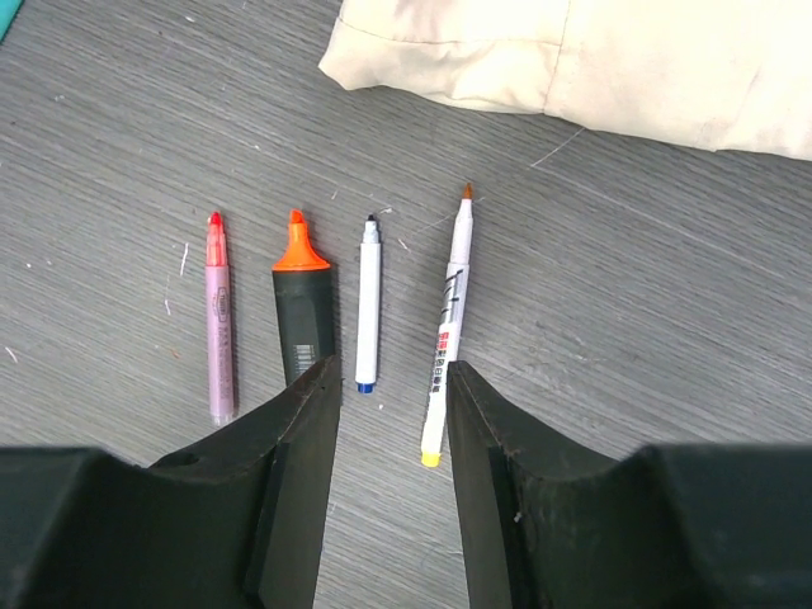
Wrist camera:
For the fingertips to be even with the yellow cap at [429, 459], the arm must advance two centimetres.
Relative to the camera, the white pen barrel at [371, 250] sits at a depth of twenty-three centimetres.
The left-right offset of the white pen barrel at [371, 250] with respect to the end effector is one centimetre left.
